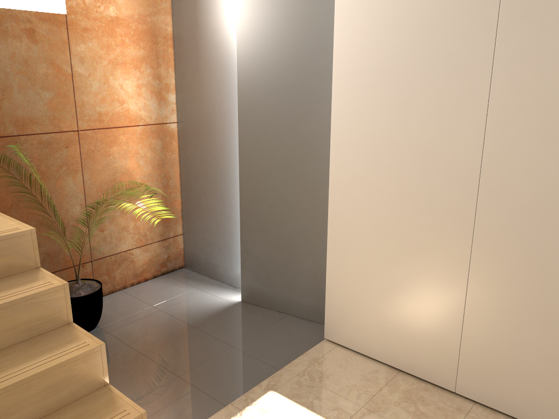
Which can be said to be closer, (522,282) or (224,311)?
(522,282)

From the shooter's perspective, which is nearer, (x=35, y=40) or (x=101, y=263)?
(x=35, y=40)

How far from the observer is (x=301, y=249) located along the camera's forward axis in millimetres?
3117

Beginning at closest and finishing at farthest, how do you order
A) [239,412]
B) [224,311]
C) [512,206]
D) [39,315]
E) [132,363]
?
[39,315] < [512,206] < [239,412] < [132,363] < [224,311]

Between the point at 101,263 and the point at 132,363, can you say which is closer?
the point at 132,363

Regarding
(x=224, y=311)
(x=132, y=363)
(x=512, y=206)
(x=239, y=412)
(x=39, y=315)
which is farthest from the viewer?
(x=224, y=311)

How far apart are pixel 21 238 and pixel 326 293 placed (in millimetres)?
1620

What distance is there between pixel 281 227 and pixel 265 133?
617mm

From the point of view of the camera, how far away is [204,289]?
3.68 m

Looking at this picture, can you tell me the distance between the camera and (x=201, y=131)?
360cm

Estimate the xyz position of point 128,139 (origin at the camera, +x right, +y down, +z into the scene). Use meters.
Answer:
(-1.09, -0.50, 3.47)

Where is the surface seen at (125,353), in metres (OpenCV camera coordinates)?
(-0.90, 0.84, 2.82)

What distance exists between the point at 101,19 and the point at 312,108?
1.54 m

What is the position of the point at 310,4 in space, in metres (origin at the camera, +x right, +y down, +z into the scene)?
(0.18, -1.15, 2.71)

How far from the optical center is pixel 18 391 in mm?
1638

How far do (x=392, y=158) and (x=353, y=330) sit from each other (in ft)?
3.35

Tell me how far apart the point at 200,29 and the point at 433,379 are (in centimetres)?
269

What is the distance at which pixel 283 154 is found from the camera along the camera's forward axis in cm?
303

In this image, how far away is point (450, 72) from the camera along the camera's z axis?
2.12 metres

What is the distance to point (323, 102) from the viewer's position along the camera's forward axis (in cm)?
281

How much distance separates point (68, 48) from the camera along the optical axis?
9.98ft

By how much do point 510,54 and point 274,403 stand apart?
1.88 meters

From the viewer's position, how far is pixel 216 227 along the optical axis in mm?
3707
